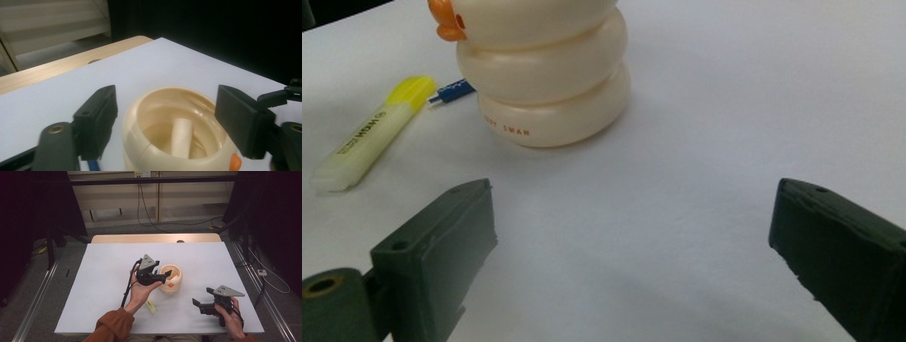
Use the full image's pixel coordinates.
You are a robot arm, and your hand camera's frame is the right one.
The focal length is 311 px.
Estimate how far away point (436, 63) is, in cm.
30.6
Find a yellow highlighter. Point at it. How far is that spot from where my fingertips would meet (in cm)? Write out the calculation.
Where the fingertips would meet: at (628, 189), depth: about 11.2 cm
Yellow highlighter: at (371, 135), depth: about 20.7 cm
Ahead = object depth - fingertip depth = 20.7 - 11.2 = 9.5 cm
Right of the fingertips: about -16.6 cm
Down from the fingertips: about -3.1 cm
Total distance = sqrt(ahead^2 + right^2 + down^2) = sqrt(9.5^2 + (-16.6)^2 + (-3.1)^2) = 19.4 cm
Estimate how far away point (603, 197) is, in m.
0.17
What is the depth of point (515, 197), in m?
0.17
